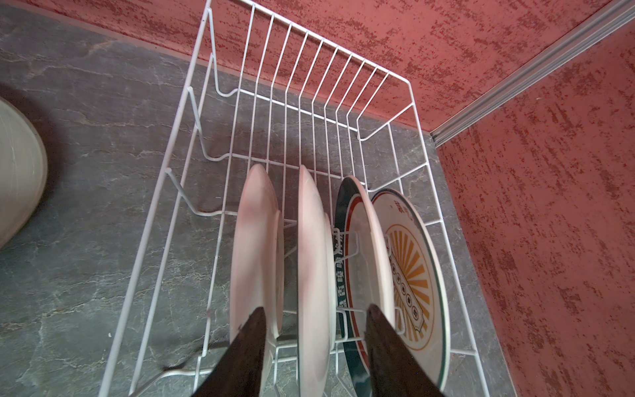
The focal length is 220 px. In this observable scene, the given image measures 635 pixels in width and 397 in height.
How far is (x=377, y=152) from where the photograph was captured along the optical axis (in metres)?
0.478

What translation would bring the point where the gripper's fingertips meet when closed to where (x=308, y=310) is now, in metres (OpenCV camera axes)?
(-0.004, 0.010, 0.029)

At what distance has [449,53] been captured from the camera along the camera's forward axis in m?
0.422

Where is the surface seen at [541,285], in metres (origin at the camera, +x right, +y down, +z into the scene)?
(0.457, 0.171, 0.446)

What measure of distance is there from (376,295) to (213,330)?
19.5cm

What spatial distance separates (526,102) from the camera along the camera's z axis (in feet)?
1.602

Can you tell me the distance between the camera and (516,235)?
1.602 ft

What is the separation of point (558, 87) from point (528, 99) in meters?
0.046

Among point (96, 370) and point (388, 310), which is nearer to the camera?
point (388, 310)

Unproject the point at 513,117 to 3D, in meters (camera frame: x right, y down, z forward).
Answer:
(0.455, -0.163, 0.508)

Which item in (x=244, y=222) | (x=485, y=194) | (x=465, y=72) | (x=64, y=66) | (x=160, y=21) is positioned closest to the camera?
(x=244, y=222)

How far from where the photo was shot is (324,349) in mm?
131

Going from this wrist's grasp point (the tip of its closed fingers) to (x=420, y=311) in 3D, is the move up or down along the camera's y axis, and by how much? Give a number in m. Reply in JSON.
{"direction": "down", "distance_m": 0.057}

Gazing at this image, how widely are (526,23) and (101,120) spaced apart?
0.668 meters

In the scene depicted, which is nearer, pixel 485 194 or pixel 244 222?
pixel 244 222

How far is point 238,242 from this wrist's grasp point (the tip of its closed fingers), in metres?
0.059

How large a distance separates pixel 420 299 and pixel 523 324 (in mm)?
447

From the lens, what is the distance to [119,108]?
0.282 meters

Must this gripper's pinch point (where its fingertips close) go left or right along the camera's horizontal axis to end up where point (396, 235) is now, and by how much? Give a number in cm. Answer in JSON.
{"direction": "right", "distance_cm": 9.5}

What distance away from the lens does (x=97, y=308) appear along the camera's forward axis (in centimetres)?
21.0

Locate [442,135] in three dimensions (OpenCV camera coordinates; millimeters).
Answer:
(364, -155, 633)

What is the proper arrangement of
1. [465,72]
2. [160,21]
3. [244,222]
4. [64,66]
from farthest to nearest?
1. [465,72]
2. [160,21]
3. [64,66]
4. [244,222]

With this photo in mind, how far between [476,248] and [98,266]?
2.330ft

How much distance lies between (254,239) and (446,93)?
572mm

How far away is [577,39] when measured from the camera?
0.404 m

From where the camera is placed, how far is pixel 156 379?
199 millimetres
